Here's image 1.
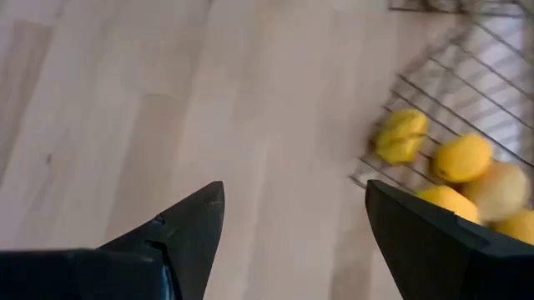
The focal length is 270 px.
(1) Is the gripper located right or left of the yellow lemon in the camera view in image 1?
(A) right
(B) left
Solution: B
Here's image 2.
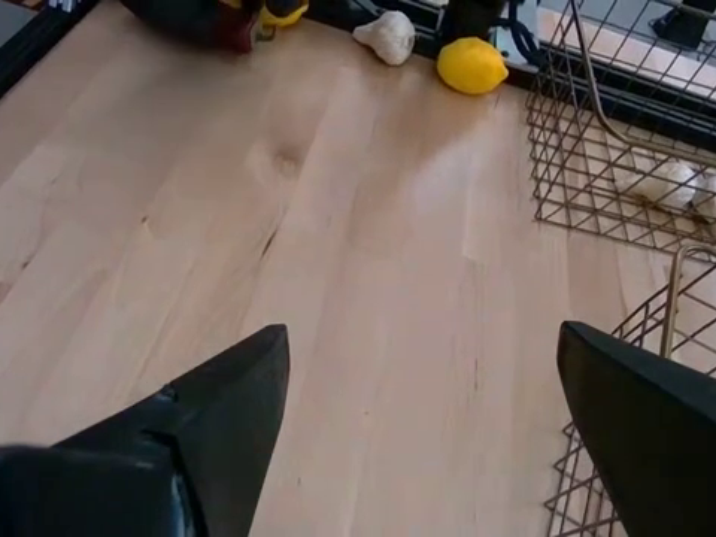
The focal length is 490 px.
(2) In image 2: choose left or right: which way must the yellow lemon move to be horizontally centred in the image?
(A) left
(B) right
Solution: A
